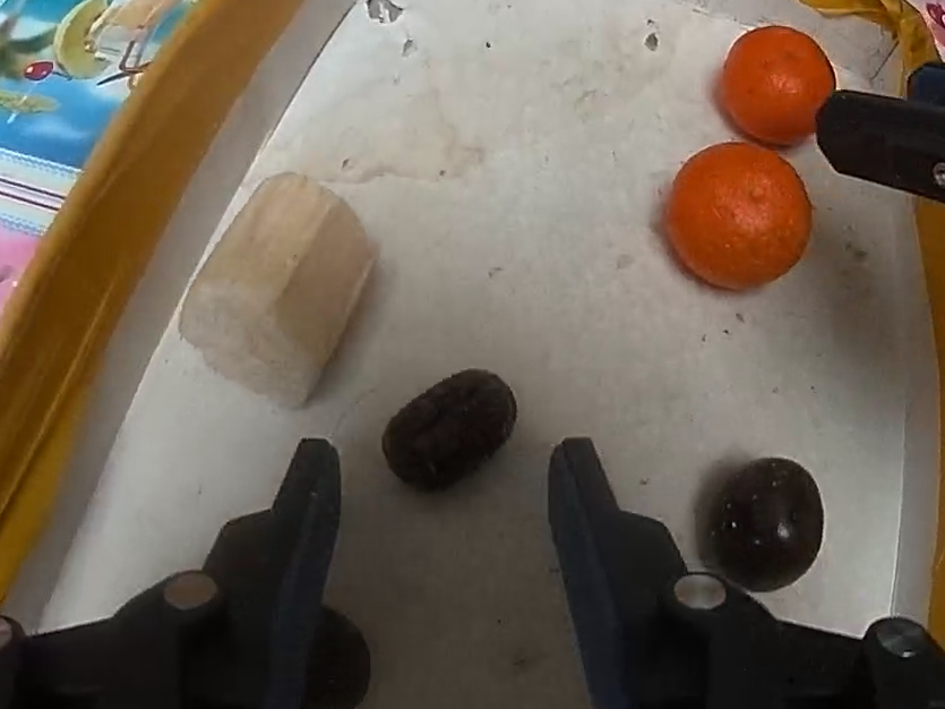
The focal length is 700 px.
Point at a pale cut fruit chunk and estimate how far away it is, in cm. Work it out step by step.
Location: (272, 298)
Opposite edges: (213, 248), (347, 322)
Span in pixels = √((347 − 213)² + (322 − 248)²) = 153 px
True span ≈ 2.8 cm
Depth = focal length × true span / span in pixels = 700 × 2.8 / 153 = 12.8 cm
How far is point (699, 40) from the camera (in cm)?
20.6
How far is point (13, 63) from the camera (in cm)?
18.0
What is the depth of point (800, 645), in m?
0.069
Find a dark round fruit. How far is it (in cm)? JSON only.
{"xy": [763, 523], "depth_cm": 11.5}
